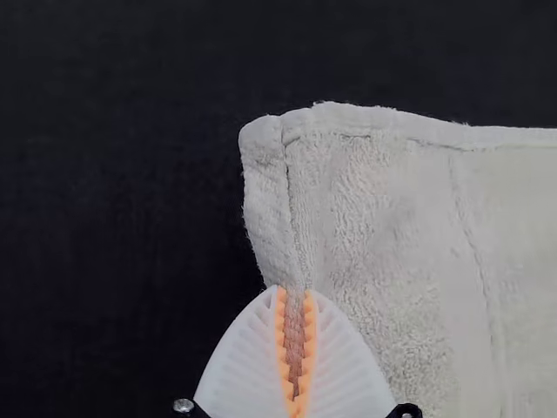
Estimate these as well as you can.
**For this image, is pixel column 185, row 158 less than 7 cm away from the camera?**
No.

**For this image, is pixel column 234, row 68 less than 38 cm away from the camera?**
Yes.

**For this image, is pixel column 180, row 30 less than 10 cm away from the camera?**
No.

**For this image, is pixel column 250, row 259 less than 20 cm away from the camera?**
Yes.

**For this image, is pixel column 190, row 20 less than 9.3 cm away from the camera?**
No.

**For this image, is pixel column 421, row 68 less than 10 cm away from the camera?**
No.

